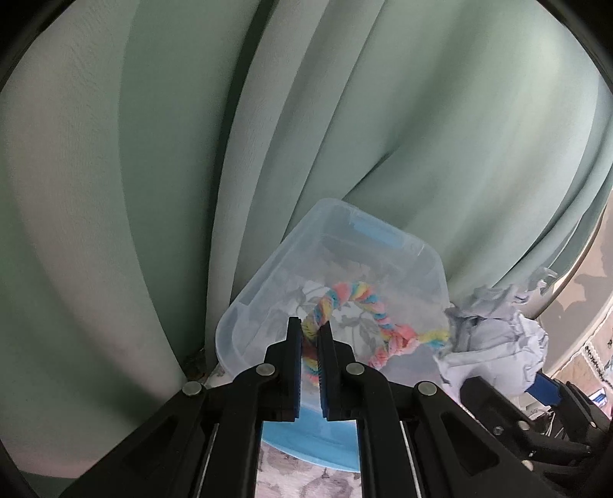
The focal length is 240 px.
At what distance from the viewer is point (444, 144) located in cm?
25.7

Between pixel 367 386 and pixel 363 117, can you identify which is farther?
pixel 363 117

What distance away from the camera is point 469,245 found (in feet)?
1.119

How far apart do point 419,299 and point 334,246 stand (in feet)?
0.492

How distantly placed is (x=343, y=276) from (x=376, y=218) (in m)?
0.109

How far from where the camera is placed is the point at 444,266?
39.0 centimetres

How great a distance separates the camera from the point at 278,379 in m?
0.071

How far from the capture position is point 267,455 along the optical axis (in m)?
0.201

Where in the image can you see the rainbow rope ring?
(383, 318)

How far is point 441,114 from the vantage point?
0.760ft

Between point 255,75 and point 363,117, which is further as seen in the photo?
point 363,117

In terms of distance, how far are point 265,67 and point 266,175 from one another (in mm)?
140

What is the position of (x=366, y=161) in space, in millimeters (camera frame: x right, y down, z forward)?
(93, -151, 326)

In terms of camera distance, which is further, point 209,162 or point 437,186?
point 437,186

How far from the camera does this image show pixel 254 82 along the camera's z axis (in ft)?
0.568

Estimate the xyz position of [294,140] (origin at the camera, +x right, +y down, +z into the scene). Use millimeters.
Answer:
(-12, -148, 262)

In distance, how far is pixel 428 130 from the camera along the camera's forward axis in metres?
0.256

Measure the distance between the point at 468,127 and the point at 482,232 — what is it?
178 mm

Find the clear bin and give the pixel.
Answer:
(268, 276)
